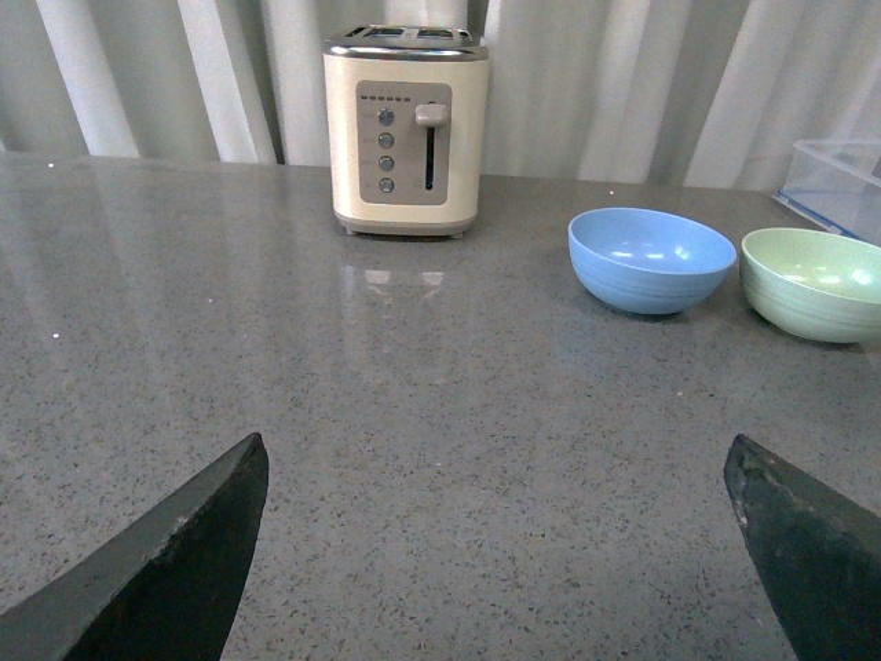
- the cream toaster at <405, 86> left or right of hand: left
- Cam-frame fingertip up/down to face the cream toaster at <405, 86>: up
- approach-axis distance from the jaw tips to the cream toaster at <405, 86>: 44.4 cm
